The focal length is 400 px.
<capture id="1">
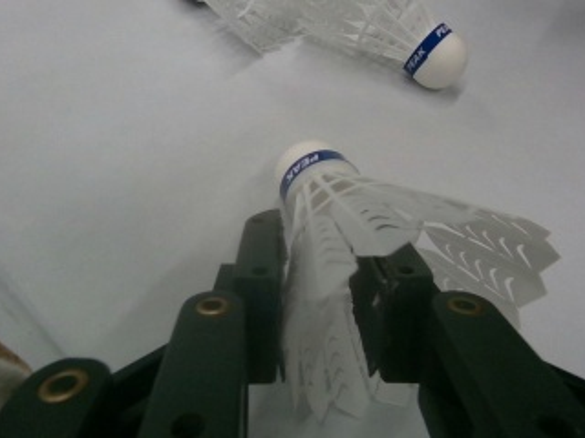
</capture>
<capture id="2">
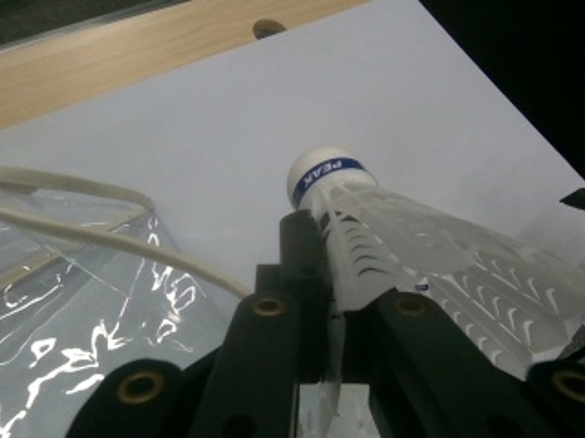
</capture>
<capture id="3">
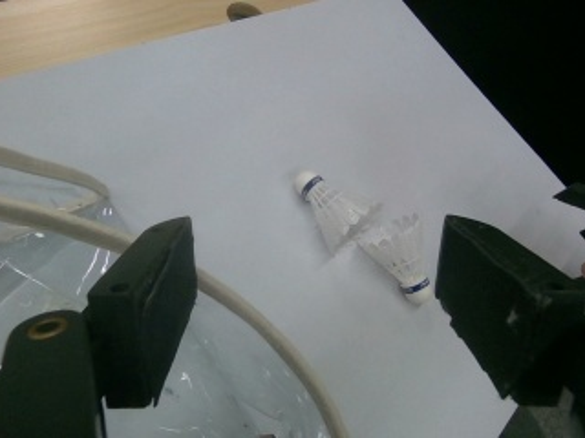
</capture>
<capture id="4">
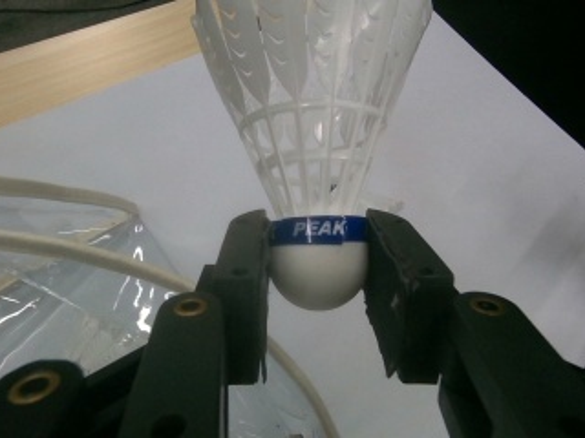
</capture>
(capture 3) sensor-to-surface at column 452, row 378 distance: 37cm.
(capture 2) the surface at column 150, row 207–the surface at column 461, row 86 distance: 45cm.
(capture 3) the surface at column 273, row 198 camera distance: 37cm.
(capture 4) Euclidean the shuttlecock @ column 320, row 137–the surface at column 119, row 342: 27cm.
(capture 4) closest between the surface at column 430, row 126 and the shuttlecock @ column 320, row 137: The shuttlecock @ column 320, row 137.
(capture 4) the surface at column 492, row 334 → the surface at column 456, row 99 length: 50cm.
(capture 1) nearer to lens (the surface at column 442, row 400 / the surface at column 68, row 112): The surface at column 442, row 400.
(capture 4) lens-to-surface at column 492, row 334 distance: 6cm.
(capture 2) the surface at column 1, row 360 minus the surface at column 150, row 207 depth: -8cm.
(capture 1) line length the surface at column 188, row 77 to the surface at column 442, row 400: 17cm.
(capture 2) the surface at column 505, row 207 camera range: 50cm.
